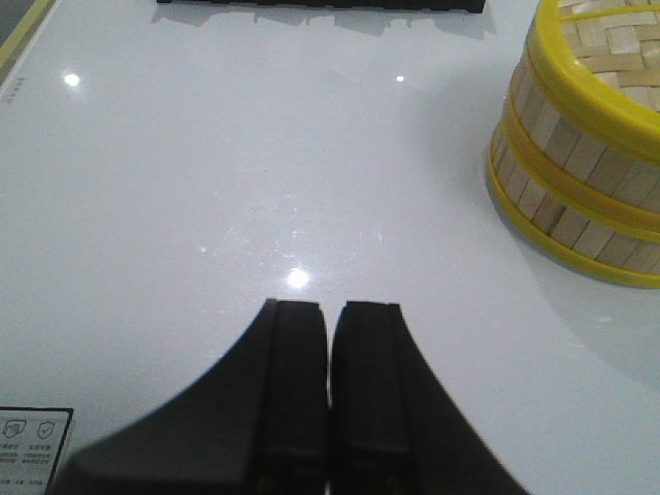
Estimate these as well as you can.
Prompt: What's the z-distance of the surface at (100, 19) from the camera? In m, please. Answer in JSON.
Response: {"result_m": 0.605}

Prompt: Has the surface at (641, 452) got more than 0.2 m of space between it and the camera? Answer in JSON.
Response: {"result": true}

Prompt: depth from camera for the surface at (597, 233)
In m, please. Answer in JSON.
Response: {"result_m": 0.366}

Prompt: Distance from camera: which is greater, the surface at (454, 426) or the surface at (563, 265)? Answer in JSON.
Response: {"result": "surface at (563, 265)"}

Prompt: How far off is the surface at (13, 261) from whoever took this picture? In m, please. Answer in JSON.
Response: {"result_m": 0.392}

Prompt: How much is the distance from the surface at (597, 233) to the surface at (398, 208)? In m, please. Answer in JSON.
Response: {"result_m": 0.150}

